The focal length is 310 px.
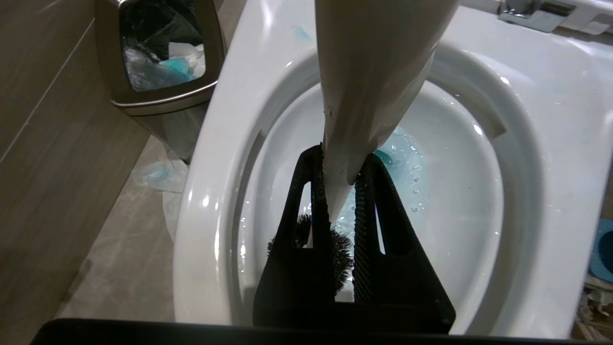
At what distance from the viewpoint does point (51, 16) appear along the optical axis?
0.44 metres

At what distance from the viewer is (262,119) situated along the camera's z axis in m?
0.32

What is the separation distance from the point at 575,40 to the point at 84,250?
887 mm

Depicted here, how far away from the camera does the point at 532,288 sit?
0.875ft

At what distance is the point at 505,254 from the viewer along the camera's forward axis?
1.028ft

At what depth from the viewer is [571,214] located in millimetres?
283

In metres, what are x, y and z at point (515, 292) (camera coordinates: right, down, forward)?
(0.187, 0.108, 0.274)

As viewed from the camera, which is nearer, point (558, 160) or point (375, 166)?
point (375, 166)

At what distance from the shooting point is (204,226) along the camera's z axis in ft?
0.90

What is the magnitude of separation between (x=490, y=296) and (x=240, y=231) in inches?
10.26

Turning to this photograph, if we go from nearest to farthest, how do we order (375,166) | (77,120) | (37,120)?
(375,166), (37,120), (77,120)

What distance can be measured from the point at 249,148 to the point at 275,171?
2.91 inches

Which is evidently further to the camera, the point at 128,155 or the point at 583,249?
the point at 128,155

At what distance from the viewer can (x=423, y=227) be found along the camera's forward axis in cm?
41.0

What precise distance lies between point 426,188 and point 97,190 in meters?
0.64

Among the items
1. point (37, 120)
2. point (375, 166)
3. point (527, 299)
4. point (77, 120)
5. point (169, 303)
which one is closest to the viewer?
point (375, 166)

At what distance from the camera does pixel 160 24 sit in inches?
21.57

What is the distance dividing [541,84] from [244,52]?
306mm

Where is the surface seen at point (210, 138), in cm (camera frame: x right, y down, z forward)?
(-9.4, -3.3, 29.8)

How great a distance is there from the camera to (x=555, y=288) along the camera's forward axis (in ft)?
0.87

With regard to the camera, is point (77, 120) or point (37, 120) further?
point (77, 120)

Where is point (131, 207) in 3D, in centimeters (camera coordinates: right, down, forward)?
(-40.2, 8.1, 69.9)

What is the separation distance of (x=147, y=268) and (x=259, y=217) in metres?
0.45
